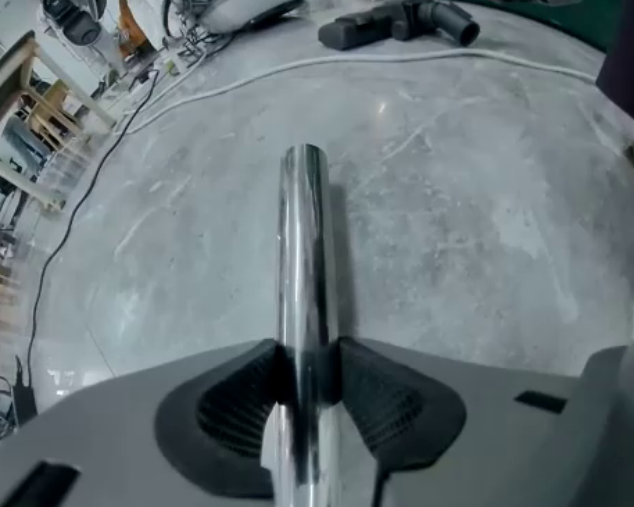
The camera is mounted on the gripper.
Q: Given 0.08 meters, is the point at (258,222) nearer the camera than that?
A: No
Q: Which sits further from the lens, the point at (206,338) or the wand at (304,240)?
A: point at (206,338)
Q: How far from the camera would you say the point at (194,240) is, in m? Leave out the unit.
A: 0.172
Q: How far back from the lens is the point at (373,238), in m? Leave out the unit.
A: 0.136
